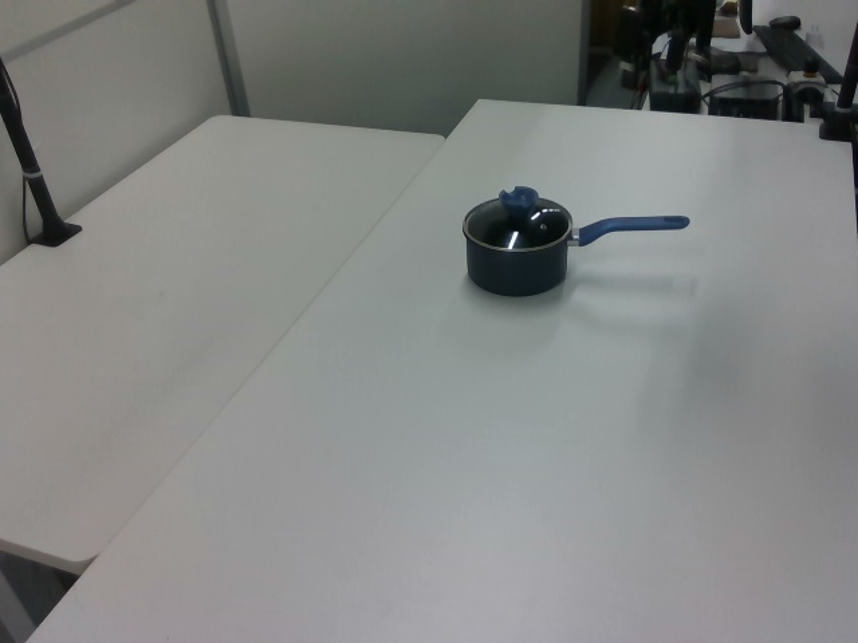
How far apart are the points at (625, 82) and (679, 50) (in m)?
0.101
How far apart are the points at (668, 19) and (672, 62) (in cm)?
9.7
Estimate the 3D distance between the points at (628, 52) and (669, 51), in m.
0.123
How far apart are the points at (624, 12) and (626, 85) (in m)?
0.094
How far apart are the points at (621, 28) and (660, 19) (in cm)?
5.3
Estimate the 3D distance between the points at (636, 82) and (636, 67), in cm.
1.9
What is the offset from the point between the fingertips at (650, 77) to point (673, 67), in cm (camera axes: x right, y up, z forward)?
3.6, 1.8, 1.8
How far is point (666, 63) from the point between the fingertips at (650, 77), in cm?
4.4
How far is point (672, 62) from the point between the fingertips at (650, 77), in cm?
4.4
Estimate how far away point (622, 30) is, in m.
1.000
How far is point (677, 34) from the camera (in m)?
1.077
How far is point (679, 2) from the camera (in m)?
1.022
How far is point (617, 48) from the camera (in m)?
1.015
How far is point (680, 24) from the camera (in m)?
1.040
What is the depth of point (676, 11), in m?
1.021
